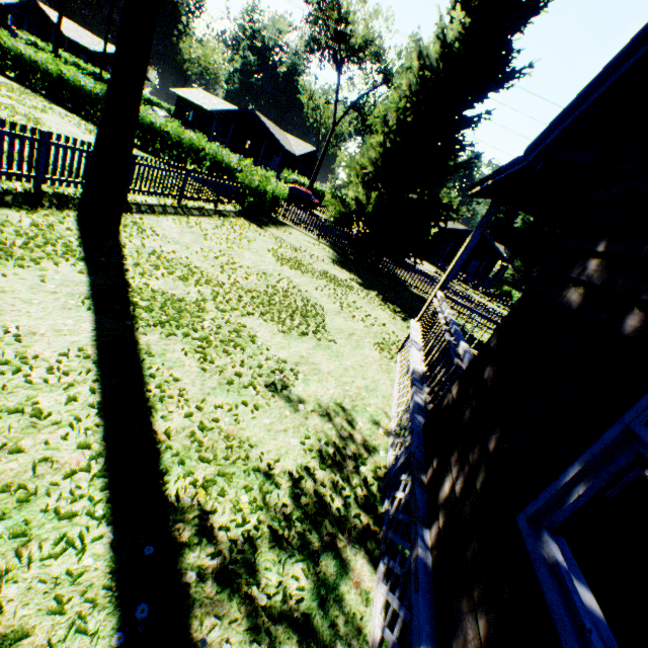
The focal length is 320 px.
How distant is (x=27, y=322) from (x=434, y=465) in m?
5.15

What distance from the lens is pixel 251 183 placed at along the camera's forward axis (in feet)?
51.5

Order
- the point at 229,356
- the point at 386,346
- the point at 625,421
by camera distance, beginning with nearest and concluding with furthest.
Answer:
the point at 625,421, the point at 229,356, the point at 386,346

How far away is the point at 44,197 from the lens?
742cm

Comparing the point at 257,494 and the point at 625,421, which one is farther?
the point at 257,494

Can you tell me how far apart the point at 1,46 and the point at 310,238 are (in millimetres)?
22801

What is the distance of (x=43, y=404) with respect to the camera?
10.8 feet

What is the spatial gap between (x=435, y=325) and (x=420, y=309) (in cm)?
946

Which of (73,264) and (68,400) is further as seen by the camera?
(73,264)

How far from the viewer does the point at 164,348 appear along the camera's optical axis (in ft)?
15.9

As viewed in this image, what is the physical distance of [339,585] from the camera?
3.07m

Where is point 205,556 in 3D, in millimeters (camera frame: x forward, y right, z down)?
(2785, -1023, 1997)

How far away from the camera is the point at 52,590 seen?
2.21 metres

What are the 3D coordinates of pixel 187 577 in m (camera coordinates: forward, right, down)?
(2.56, -1.08, 2.01)

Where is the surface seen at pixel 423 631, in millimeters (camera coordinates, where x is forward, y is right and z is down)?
(2002, 616, 1899)

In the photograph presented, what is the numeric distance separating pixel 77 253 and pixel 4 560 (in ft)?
17.5

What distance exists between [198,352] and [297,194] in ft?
93.8

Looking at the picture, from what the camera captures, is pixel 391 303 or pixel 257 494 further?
pixel 391 303

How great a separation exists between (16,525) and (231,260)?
7.90 m

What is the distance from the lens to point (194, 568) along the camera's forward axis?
2.68 metres

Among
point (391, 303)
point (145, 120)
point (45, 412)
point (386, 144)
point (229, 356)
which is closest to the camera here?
point (45, 412)

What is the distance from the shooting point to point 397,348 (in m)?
9.34

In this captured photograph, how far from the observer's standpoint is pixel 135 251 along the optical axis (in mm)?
7219
